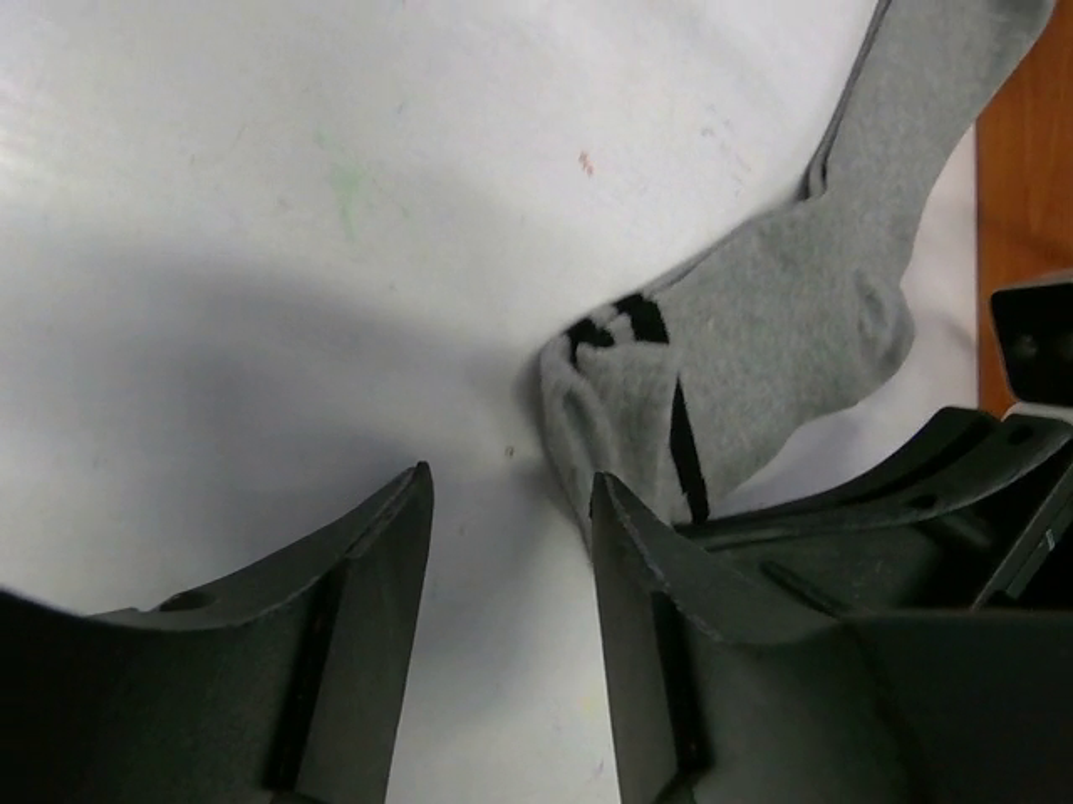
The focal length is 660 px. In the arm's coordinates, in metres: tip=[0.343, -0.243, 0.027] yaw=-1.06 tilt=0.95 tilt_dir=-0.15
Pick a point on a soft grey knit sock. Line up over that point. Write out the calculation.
Soft grey knit sock: at (721, 389)
Spot straight below the gripper: (469, 469)
Offset right in the picture ≈ 0.092 m
Offset up in the picture ≈ 0.013 m
Picture right, in the arm's axes = (cos(yaw), sin(yaw)) = (cos(-1.06), sin(-1.06)) = (0.489, -0.872)
Picture up, in the arm's axes = (-sin(yaw), cos(yaw)) = (0.872, 0.489)
Move = offset right · picture right + offset up · picture up = 0.092 · (0.489, -0.872) + 0.013 · (0.872, 0.489) = (0.056, -0.074) m
New position = tip + move = (0.343, -0.243) + (0.056, -0.074) = (0.399, -0.317) m
Distance to move = √(0.056² + (-0.074)²) = 0.093 m
Already lined up (within 0.02 m)? 0.093 ≥ 0.02, so no
